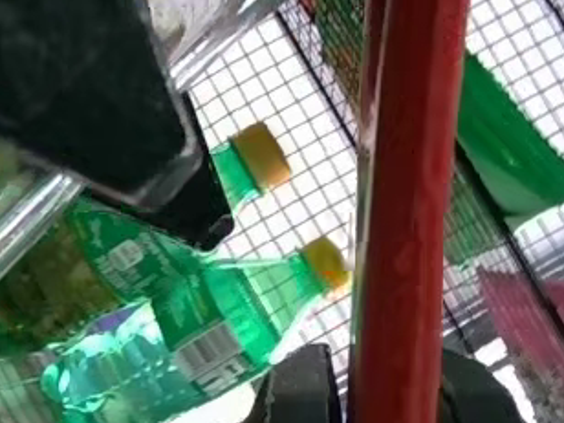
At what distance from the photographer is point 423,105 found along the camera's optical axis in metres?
0.06

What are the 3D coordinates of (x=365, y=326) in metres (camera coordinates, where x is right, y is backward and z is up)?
(0.007, -0.062, -0.010)

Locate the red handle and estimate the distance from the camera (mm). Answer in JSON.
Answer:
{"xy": [416, 136], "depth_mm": 62}

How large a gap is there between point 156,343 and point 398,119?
30.0 centimetres

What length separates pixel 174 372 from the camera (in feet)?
1.12

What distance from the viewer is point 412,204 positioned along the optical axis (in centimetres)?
6.1

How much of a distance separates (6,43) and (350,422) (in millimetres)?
41

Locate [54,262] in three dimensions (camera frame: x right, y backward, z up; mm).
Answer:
(-102, -325, -23)

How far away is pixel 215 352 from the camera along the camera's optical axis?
0.34 meters

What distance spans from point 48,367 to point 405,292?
0.33 meters

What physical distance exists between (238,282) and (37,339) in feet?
0.32

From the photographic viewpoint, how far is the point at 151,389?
344 millimetres

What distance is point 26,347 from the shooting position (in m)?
0.34

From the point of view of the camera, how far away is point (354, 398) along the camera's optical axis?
0.206 ft

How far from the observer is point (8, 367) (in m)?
0.33
